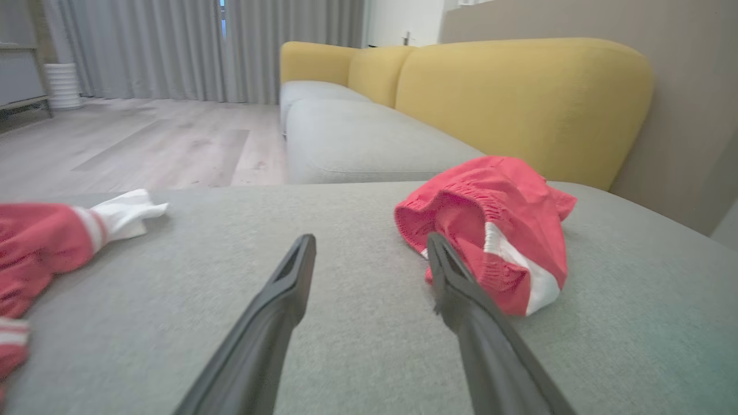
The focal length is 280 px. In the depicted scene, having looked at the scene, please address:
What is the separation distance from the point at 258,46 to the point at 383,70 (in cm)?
206.6

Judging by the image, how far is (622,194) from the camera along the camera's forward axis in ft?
2.65

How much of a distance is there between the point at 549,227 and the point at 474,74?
0.88 m

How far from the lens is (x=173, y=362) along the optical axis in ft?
0.54

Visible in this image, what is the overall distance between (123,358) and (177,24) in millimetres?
3755

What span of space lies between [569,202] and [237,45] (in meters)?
3.63

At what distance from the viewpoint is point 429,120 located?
125.8 centimetres

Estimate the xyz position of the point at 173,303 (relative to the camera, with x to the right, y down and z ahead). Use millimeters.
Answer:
(-140, 60, 198)

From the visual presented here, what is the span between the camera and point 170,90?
2.97 meters

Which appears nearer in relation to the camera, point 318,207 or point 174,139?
point 318,207

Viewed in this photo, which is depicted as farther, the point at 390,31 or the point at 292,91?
the point at 390,31

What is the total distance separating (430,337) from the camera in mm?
197

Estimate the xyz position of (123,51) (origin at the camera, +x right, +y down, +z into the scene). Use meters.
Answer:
(-2.463, -1.703, 2.696)

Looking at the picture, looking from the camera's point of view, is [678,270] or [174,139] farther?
[174,139]

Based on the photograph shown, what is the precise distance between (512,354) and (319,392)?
135 millimetres

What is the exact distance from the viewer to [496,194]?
0.22m

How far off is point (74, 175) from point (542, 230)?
1760mm

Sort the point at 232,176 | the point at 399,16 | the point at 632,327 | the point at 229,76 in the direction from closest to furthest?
the point at 632,327 → the point at 232,176 → the point at 399,16 → the point at 229,76

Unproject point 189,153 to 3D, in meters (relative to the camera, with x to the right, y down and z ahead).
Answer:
(-1.016, -0.377, 1.575)

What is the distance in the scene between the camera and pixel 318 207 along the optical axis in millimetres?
346

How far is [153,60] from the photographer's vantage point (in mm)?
2815

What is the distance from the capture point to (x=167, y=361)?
16.3 cm

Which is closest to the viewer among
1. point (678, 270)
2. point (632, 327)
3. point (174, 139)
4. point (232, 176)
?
point (632, 327)
